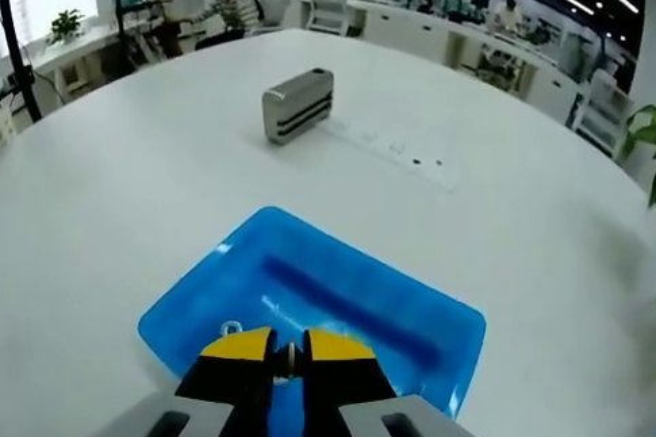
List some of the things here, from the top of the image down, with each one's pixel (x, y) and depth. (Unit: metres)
- silver metal box: [291, 107], 0.319 m
- white power strip: [414, 150], 0.342 m

